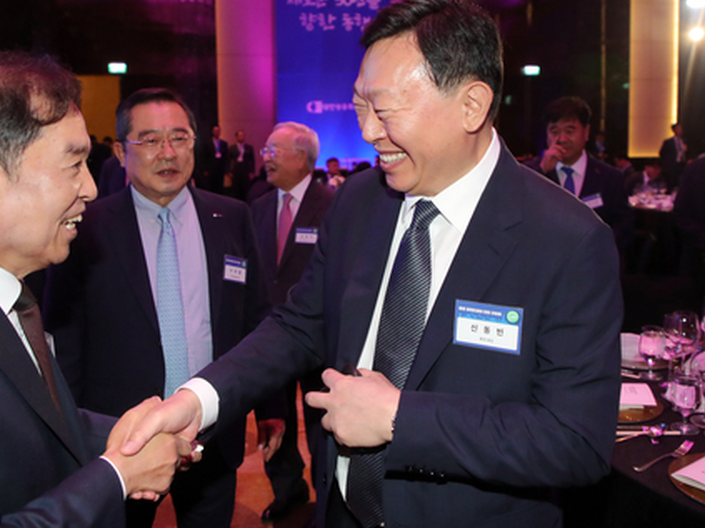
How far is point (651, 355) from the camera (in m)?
2.40
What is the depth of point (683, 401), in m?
1.96
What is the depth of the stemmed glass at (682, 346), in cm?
239.3
